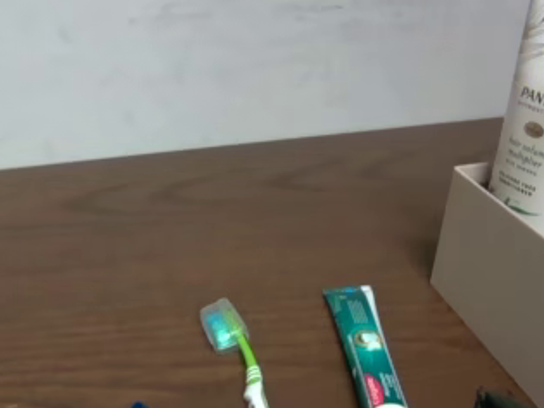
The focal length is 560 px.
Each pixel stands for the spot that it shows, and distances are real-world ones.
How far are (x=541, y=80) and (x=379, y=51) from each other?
0.342 meters

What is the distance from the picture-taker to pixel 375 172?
1.917 feet

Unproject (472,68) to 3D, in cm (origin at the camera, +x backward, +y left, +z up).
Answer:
(-68.0, -22.2, 15.3)

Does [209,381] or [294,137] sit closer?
[209,381]

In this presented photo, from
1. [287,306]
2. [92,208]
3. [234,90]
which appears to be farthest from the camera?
[234,90]

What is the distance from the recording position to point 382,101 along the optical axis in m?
0.670

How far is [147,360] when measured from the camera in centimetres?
34.2

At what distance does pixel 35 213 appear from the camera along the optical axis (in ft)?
1.646

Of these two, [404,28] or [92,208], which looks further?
[404,28]

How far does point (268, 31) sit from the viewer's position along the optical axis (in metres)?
0.598

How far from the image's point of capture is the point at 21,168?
0.586 m

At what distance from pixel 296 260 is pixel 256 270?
0.034m

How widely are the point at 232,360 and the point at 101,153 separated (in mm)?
347

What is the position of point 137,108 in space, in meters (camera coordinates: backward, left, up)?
(-0.597, 0.147, 0.104)

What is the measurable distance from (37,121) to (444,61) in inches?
17.92

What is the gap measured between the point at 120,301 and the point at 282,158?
0.277 m

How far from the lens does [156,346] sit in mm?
353

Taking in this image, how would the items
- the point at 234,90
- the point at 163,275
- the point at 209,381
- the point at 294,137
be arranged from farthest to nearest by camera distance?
the point at 294,137, the point at 234,90, the point at 163,275, the point at 209,381

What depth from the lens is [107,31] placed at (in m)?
0.553

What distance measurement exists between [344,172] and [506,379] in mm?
283

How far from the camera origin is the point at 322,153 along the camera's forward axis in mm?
627

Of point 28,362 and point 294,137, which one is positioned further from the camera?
point 294,137

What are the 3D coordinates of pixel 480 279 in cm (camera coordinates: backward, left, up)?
(-36.4, -12.6, -4.7)
